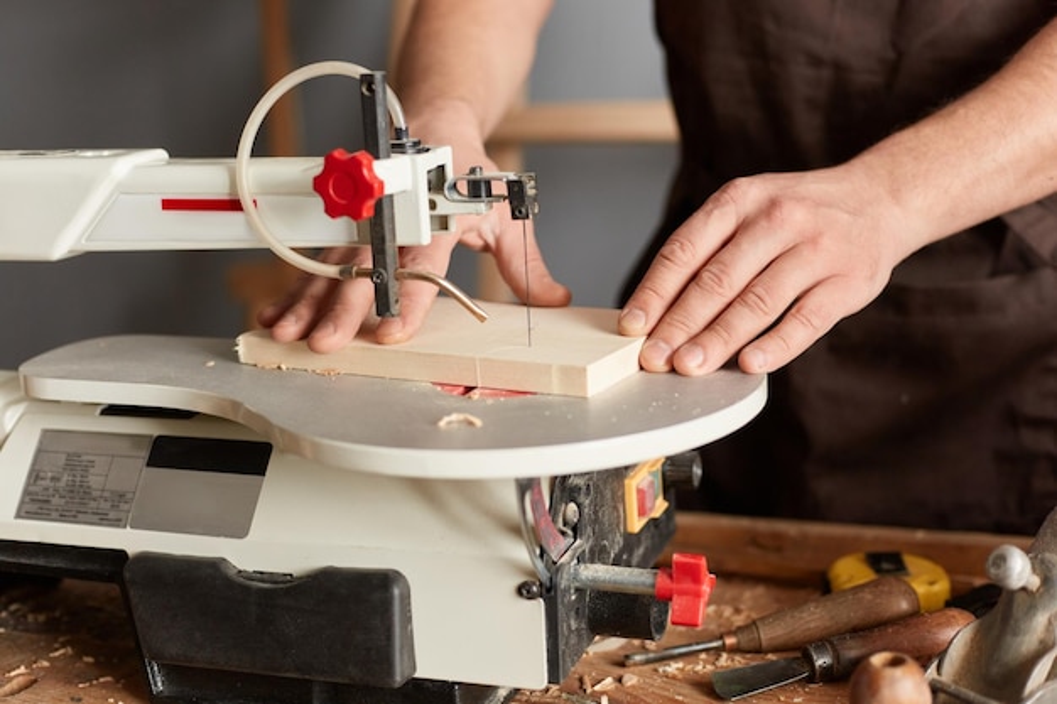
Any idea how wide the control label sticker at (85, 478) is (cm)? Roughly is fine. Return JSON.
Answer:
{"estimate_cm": 8}
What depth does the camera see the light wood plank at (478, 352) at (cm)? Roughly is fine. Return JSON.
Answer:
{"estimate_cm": 122}
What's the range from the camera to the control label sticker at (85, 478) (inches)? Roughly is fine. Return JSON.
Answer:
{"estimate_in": 50}
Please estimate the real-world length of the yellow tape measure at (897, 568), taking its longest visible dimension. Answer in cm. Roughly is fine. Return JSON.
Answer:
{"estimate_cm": 8}
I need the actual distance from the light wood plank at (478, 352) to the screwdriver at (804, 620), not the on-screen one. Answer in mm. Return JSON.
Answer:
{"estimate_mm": 260}
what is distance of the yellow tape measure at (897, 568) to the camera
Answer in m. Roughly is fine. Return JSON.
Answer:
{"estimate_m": 1.34}
